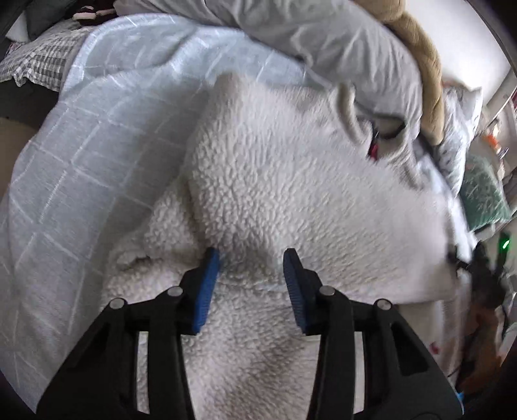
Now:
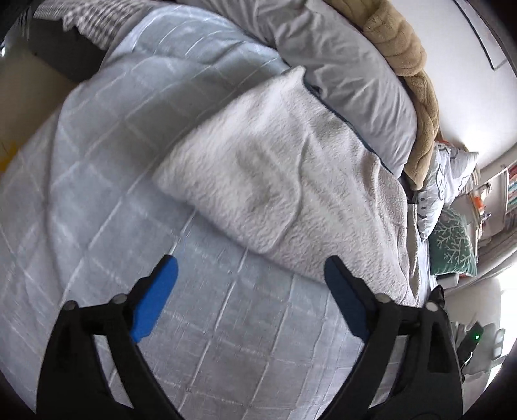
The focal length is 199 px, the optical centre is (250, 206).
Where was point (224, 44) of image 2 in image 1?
[175, 38]
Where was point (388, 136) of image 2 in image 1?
[396, 90]
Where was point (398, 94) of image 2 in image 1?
[390, 41]
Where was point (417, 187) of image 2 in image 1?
[437, 141]
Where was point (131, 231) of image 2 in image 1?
hidden
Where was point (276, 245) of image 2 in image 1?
hidden
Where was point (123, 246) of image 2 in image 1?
hidden
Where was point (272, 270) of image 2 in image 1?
hidden
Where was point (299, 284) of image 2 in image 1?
hidden
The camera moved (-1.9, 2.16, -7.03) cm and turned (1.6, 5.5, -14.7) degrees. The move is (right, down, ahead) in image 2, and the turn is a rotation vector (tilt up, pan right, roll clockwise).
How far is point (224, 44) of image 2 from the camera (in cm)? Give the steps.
Same point in image 1: (175, 38)
Lens distortion: too large to triangulate
Estimated depth: about 29.3 cm
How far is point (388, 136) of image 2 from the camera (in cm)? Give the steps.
Same point in image 1: (396, 90)
Lens distortion: too large to triangulate
Estimated depth: about 38.6 cm
